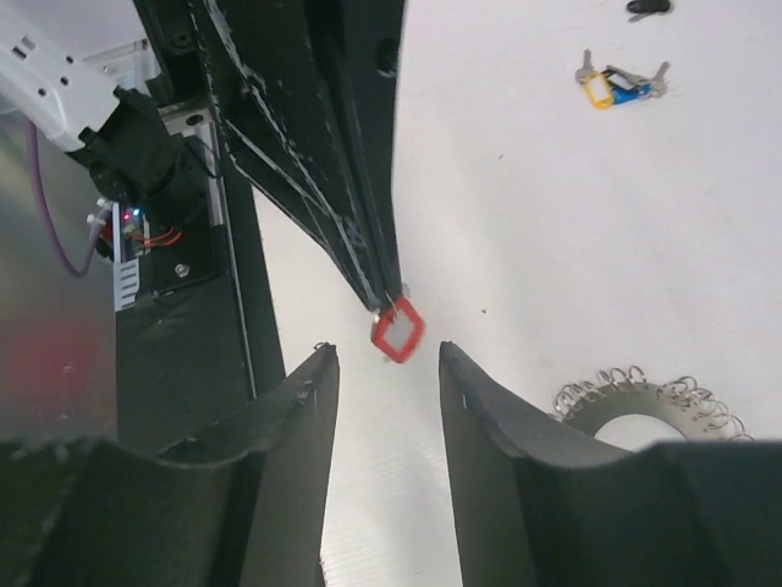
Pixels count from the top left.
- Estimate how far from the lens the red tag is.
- About 17.9 centimeters.
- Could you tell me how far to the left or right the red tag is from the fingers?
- 0.3 centimeters right.
